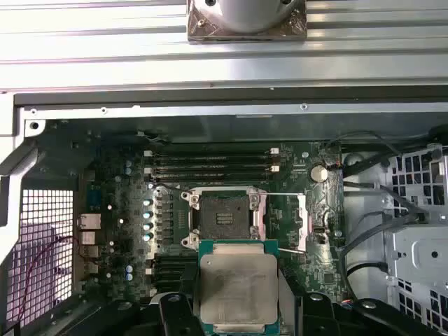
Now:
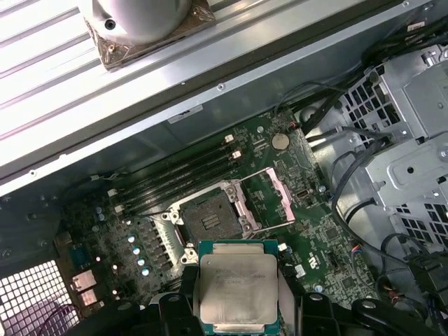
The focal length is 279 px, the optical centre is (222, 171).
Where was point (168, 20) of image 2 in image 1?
[264, 19]
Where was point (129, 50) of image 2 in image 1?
[216, 30]
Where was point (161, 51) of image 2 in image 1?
[243, 44]
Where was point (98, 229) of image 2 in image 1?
[120, 181]
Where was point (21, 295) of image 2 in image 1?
[38, 210]
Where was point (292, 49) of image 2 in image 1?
[382, 100]
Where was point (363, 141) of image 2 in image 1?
[395, 206]
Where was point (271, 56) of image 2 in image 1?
[360, 98]
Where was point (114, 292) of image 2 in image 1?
[111, 243]
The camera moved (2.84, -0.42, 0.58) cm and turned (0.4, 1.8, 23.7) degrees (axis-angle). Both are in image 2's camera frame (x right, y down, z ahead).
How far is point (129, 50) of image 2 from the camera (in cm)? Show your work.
In image 1: (216, 30)
Lens distortion: small
With the camera's turn undone = (216, 30) rotated by (-0.4, -1.8, -23.7) degrees = (152, 48)
Disparity in x = 152 − 129 = 23 px
Pixels from centre = 152 − 222 = -70 px
Depth = (focal length × move right − pixels from centre × move ahead) / disparity = (279 × 2.84 − (-70) × 0.58) / 23 = (792.36 − (-40.6)) / 23 = 832.96 / 23 = 36.2 cm
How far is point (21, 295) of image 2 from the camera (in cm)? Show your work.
In image 1: (38, 210)
Lens distortion: small
With the camera's turn undone = (38, 210) rotated by (-0.4, -1.8, -23.7) degrees = (58, 287)
Disparity in x = 58 − 21 = 37 px
Pixels from centre = 58 − 222 = -164 px
Depth = (focal length × move right − pixels from centre × move ahead) / disparity = (279 × 2.84 − (-164) × 0.58) / 37 = (792.36 − (-95.12)) / 37 = 887.48 / 37 = 24.0 cm
